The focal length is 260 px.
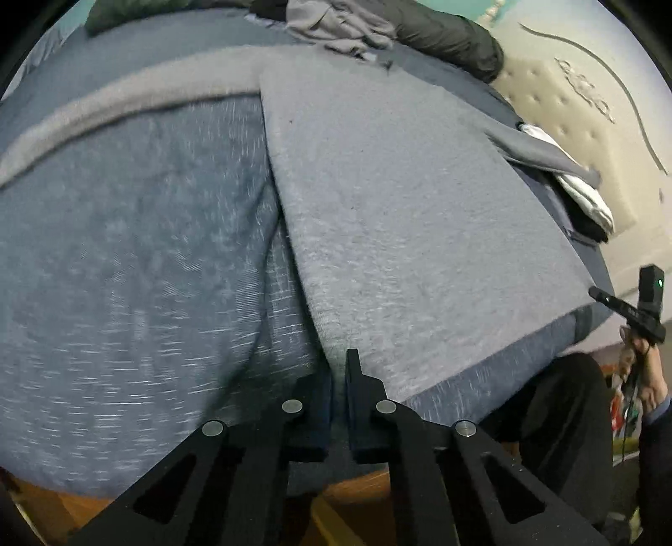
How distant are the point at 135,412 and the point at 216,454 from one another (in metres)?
0.118

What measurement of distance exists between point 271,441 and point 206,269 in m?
0.141

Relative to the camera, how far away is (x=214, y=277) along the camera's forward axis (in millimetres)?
169

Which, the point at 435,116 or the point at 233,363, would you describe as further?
the point at 435,116

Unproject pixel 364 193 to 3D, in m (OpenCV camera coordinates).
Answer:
(0.025, -0.084, 0.221)

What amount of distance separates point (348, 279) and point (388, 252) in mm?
46

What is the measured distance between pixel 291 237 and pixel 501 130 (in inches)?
22.48

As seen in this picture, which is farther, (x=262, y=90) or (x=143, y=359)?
(x=262, y=90)

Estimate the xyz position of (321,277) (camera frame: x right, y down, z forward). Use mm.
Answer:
(-10, -7, 172)

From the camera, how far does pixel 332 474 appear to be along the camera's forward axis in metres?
0.146

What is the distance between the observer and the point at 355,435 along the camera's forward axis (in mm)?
70

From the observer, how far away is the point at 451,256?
0.744 feet

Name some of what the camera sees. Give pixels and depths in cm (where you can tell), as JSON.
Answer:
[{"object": "tufted headboard", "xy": [567, 105]}, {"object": "grey long-sleeved sweater", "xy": [399, 189], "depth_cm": 24.2}]

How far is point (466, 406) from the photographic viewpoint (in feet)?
0.596

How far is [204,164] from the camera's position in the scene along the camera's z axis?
0.206 meters

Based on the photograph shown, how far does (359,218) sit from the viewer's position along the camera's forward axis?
205 millimetres

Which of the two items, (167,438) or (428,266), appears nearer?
(167,438)

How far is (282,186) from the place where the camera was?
0.199 m
